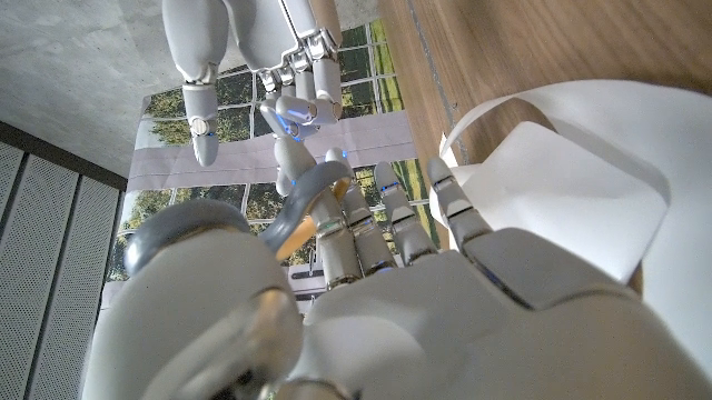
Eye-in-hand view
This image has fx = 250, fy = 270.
Estimate the camera's range to pixel <591, 38>.
=> 15.1 centimeters
From this vantage point, how far off is pixel <344, 83>?
=> 78.0 centimeters
Estimate the camera's range to pixel <607, 186>.
=> 13.5 centimeters
What's the distance to pixel <539, 51> from the camera position?
=> 19.4 centimeters
In three-dimensional space, how far apart are pixel <224, 161> and pixel <539, 51>?
=> 75.7 centimeters
Can you tell how far pixel <422, 173> is from the camera?
=> 64.7 centimeters
How far off is pixel <423, 202> from whoever took this picture?
=> 62.5 centimeters
Find the distance between pixel <224, 161> and the camera.
=> 73.8 centimeters
